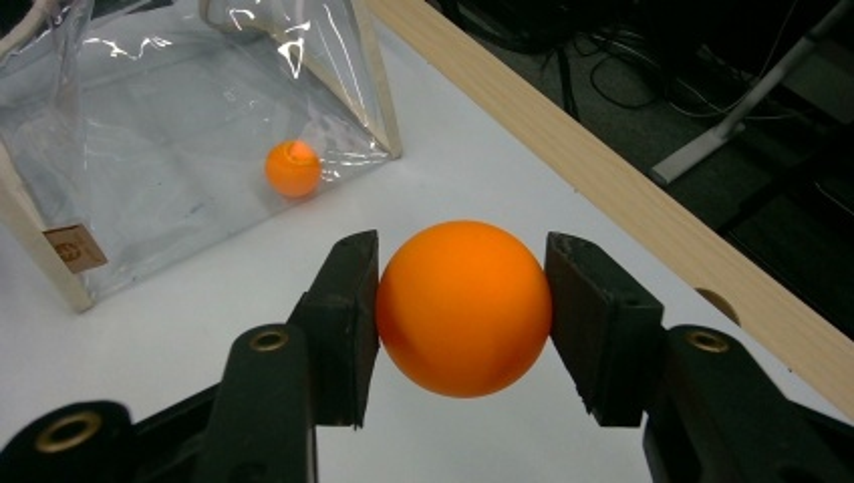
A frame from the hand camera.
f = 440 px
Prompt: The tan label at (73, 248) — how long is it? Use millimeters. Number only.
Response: 28

